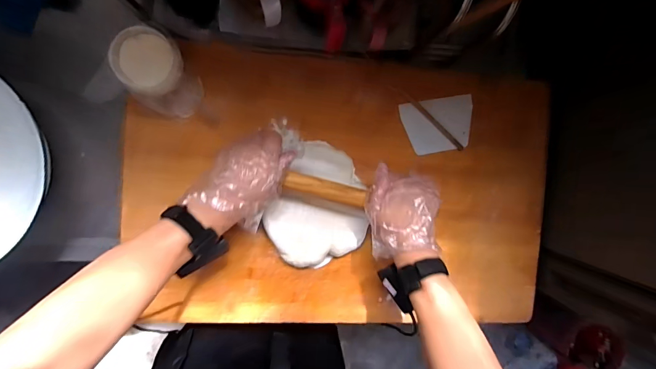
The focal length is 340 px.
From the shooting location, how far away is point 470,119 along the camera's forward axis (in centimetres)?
59.2

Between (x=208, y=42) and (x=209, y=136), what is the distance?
5.60 inches

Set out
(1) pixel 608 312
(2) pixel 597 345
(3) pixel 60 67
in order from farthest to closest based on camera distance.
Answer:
(2) pixel 597 345 → (3) pixel 60 67 → (1) pixel 608 312

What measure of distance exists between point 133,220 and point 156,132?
0.14 m

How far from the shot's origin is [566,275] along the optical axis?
58.2 centimetres

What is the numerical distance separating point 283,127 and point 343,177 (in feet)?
0.41

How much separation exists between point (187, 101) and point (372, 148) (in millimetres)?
301

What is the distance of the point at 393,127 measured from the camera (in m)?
0.57

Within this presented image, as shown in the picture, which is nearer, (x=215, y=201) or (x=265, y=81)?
(x=215, y=201)

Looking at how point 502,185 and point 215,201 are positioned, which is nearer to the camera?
point 215,201

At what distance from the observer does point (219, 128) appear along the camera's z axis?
21.97 inches

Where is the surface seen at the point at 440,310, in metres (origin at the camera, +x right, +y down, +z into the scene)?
(0.135, 0.150, 0.410)

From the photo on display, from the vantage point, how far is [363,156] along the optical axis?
57.7cm

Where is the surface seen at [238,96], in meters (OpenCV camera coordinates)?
(-0.143, -0.141, 0.554)

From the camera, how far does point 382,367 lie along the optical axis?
157.3 centimetres

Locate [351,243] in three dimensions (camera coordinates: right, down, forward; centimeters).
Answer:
(3.7, 9.3, 54.7)

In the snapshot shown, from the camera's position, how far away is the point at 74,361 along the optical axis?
0.30 m

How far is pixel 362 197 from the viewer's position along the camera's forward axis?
1.641ft

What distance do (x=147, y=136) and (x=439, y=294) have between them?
0.47 m

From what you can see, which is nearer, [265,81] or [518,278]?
[265,81]

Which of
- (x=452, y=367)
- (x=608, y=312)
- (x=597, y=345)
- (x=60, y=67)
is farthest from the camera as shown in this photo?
(x=597, y=345)

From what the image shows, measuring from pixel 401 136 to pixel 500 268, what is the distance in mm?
305

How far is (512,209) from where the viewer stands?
600 mm
